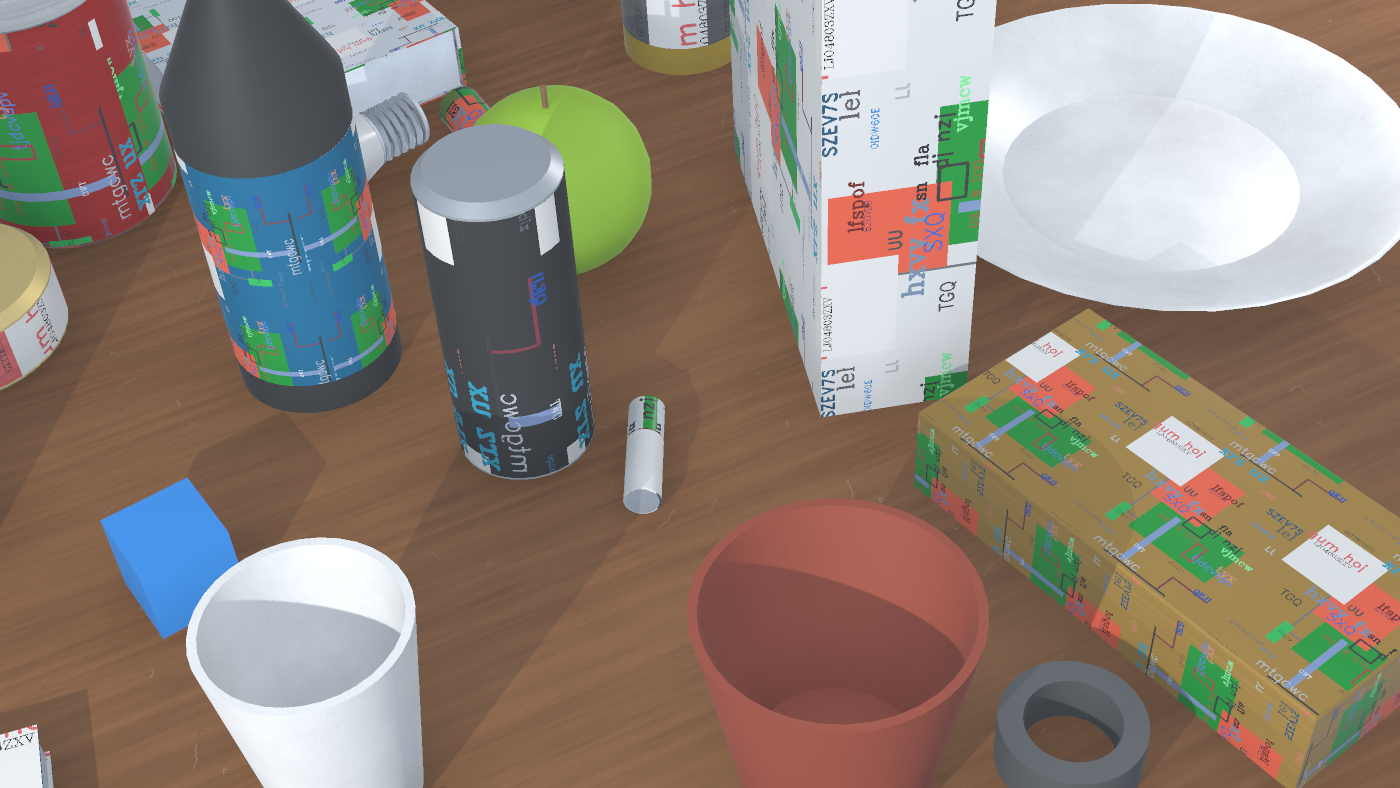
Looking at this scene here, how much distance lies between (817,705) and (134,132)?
0.406 metres

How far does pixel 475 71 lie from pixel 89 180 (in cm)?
20.3

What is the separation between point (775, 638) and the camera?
60.0cm

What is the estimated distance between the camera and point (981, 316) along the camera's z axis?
75.9 cm

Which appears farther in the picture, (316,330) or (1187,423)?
(316,330)

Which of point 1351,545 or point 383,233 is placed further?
point 383,233

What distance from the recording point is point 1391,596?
591 mm

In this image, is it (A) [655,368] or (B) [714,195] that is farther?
(B) [714,195]

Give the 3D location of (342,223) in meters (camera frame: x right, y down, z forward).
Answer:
(-0.134, -0.064, 0.684)

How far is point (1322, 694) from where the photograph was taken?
56.4 cm

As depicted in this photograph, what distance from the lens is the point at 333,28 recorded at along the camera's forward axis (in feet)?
2.878

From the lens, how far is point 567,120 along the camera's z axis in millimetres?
744

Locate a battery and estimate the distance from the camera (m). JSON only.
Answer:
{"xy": [644, 455], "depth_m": 0.689}

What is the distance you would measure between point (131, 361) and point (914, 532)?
0.364 metres

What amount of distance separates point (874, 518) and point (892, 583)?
25 millimetres

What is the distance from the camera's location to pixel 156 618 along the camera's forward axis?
64.5 cm

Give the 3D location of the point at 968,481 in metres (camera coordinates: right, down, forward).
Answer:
(0.097, 0.032, 0.657)

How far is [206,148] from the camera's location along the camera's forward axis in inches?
25.47

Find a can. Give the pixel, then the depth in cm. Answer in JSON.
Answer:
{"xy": [506, 298], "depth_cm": 63.4}
